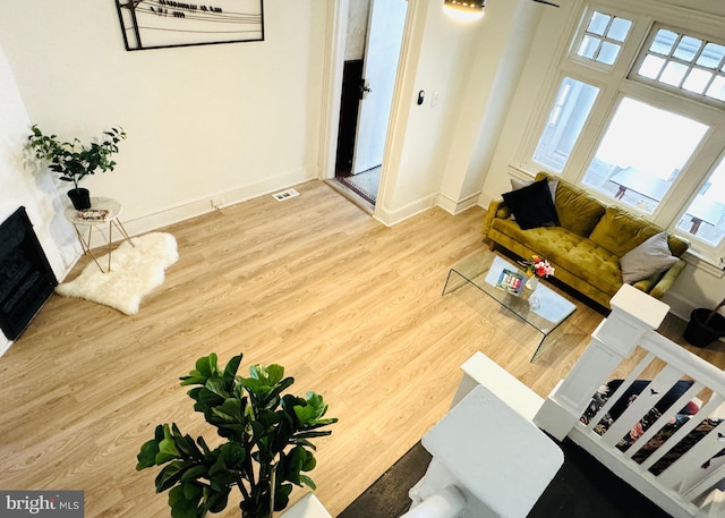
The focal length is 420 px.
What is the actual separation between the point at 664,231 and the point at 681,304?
2.44 ft

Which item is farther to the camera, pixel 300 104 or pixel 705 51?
pixel 300 104

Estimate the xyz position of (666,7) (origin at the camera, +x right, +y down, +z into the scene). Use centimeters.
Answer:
(233, -193, 319)

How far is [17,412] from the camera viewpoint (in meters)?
2.48

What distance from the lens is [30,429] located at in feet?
7.92

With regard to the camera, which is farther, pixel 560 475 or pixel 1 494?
pixel 1 494

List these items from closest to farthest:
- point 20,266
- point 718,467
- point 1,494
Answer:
point 718,467 < point 1,494 < point 20,266

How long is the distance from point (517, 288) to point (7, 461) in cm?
343

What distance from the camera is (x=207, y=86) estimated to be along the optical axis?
3.58 meters

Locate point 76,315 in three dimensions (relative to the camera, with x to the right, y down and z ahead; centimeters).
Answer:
(-211, 42, 307)

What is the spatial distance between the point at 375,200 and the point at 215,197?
173 cm

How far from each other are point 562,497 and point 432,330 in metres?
1.69

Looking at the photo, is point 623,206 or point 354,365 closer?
point 354,365

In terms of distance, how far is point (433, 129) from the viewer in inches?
164

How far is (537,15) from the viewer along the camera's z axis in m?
3.79

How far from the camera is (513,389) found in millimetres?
1945

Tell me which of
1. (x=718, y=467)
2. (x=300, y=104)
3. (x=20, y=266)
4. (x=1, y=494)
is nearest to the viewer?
(x=718, y=467)

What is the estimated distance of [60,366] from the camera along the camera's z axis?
2.73 meters

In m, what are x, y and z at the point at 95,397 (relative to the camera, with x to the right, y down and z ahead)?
(-1.66, 0.86, 2.60)

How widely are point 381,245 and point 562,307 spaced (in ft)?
5.62

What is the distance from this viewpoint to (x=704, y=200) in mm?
3508

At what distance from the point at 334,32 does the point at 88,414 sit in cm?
374

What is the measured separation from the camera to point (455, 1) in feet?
8.04
